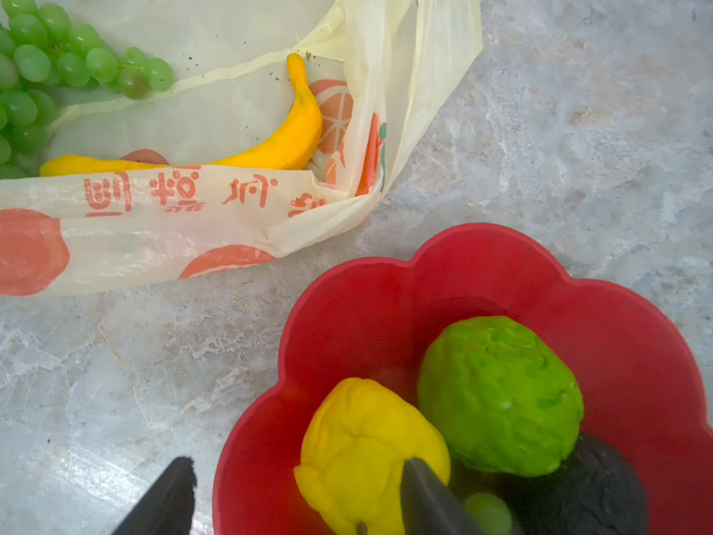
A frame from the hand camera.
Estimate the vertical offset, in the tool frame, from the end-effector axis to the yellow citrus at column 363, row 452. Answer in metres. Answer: Down 0.047 m.
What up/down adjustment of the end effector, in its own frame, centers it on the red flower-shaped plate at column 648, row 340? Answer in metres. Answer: Down 0.028 m.
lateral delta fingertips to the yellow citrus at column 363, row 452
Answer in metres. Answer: Right 0.024 m.
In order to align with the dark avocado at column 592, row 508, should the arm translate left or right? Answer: Right.
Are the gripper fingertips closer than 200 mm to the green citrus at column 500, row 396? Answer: Yep.
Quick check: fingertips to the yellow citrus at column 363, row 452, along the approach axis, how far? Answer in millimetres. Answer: About 45 mm.
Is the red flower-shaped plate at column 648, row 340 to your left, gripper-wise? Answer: Nope.
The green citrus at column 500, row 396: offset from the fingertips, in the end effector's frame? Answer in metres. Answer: Right 0.085 m, down 0.030 m, forward 0.058 m.
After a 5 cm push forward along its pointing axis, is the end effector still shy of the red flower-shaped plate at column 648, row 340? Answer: Yep.
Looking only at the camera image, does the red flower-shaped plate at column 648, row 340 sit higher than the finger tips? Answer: Yep.
